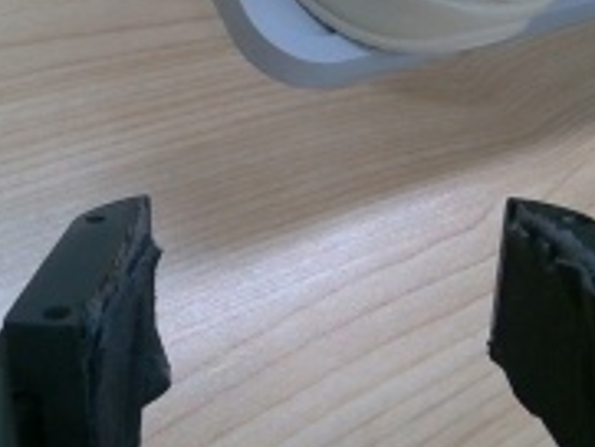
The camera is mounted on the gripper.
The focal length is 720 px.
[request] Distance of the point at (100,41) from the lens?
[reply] About 7.4 in
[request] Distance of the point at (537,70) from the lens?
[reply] About 9.7 in
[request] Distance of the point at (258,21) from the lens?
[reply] About 7.7 in
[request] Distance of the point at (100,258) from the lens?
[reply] About 3.4 in
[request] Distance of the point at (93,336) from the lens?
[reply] About 2.9 in
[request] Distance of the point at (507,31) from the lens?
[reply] About 8.0 in
